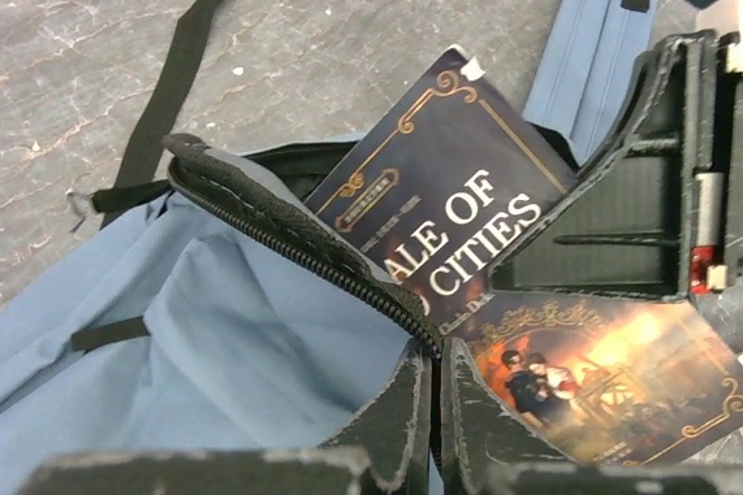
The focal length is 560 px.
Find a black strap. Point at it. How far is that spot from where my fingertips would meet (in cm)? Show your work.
Where the fingertips would meet: at (438, 351), depth ≈ 14.9 cm
Black strap: at (125, 330), depth ≈ 31.6 cm
Ahead = object depth − fingertip depth = 31.6 − 14.9 = 16.7 cm
Right of the fingertips ≈ -17.9 cm
Down from the fingertips ≈ 0.9 cm
Total distance = √(ahead² + right² + down²) = √(16.7² + (-17.9)² + 0.9²) = 24.5 cm
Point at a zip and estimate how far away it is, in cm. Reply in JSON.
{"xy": [378, 299], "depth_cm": 14.2}
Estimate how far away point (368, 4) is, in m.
0.50
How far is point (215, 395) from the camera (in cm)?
30.3
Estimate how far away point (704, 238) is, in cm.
21.9
